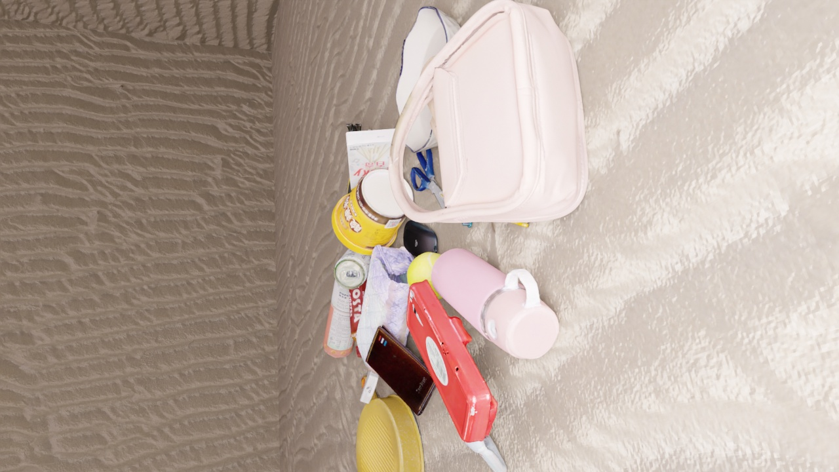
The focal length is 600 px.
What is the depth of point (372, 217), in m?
0.957
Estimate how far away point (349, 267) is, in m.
1.062
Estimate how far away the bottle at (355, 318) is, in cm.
116.4
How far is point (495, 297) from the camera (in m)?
0.609
